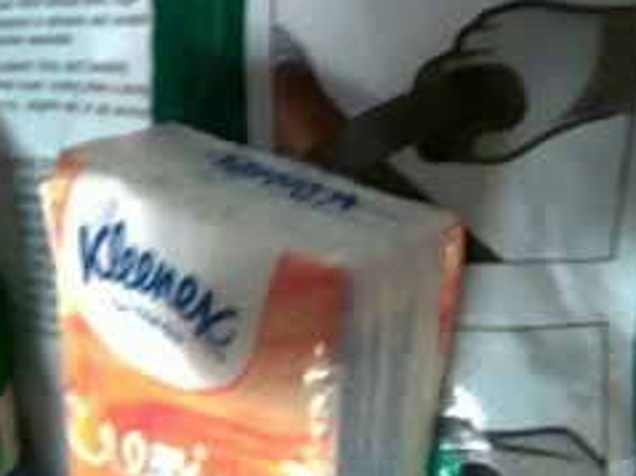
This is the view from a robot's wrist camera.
Query: Pixel (x=270, y=27) or pixel (x=91, y=81), which one's closer?
(A) pixel (x=91, y=81)
(B) pixel (x=270, y=27)
Result: B
Query: Pixel (x=25, y=208) or pixel (x=315, y=94), which one's closer?
(A) pixel (x=25, y=208)
(B) pixel (x=315, y=94)
Result: B
Query: Pixel (x=230, y=307) or pixel (x=448, y=453), which one's closer?
(A) pixel (x=230, y=307)
(B) pixel (x=448, y=453)
Result: A
